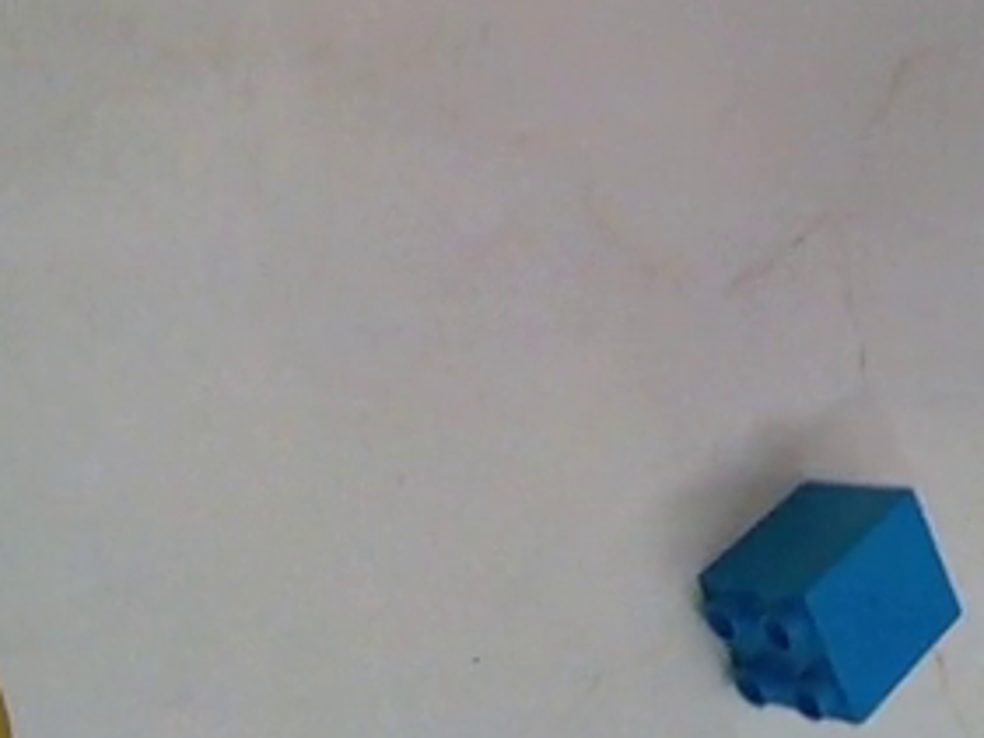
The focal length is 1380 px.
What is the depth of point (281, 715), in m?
0.229
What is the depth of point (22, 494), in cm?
20.8
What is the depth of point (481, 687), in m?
0.254
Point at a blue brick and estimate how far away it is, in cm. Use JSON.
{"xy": [828, 599], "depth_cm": 27.1}
